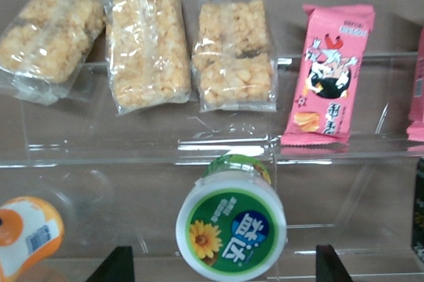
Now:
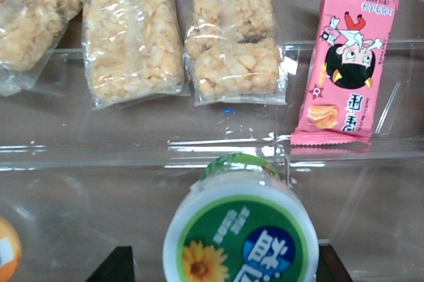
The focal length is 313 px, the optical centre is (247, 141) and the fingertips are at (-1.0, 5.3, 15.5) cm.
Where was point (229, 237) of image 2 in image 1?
[222, 218]
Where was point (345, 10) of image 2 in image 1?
[325, 32]
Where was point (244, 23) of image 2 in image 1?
[242, 41]
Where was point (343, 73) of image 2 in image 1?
[324, 85]
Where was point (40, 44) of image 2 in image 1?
[72, 60]
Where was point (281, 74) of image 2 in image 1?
[272, 86]
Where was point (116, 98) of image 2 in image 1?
[135, 105]
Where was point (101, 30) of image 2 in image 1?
[121, 47]
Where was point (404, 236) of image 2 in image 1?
[380, 220]
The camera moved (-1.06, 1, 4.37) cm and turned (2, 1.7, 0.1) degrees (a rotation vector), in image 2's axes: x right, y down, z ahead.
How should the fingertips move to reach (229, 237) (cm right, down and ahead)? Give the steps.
In image 1: (222, 218)
Lens distortion: small
Corrected for the turn = (222, 218) rotated by (-2, -1.7, -0.1) degrees = (212, 230)
Disparity in x = 212 - 229 = -17 px
Pixels from centre = 212 - 247 = -35 px
Depth = (focal length × move right - pixels from centre × move ahead) / disparity = (313 × (-1.06) - (-35) × 4.37) / (-17) = (-331.78 - (-152.95)) / (-17) = -178.83 / (-17) = 10.5 cm
Right of the camera = (x - centre x) × depth / focal length = (229 - 247) × 10.5 / 313 = -0.6 cm
Down from the camera = (y - centre y) × depth / focal length = (237 - 141) × 10.5 / 313 = 3.2 cm
Offset = (right, down, depth) - fingertips = (-0.6, 3.2, 10.5) - (-1.0, 5.3, 15.5) = (0.4, -2.1, -5.0) cm
Is that point where the fingertips would close? no
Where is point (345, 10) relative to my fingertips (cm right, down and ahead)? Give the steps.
In image 1: (325, 32)
Lens distortion: small
Corrected for the turn = (325, 32) rotated by (-2, -1.7, -0.1) degrees = (314, 45)
Disparity in y = 45 - 10 = 35 px
Pixels from centre = 45 - 141 = -96 px
Depth = (focal length × move down - pixels from centre × move ahead) / disparity = (313 × 1 - (-96) × 4.37) / 35 = (313 - (-419.52)) / 35 = 732.52 / 35 = 20.9 cm
Right of the camera ≈ 6.6 cm
Down from the camera ≈ -8.9 cm
Offset = (right, down, depth) - fingertips = (6.6, -8.9, 20.9) - (-1.0, 5.3, 15.5) = (7.6, -14.2, 5.4) cm
Is that point where the fingertips would close? no
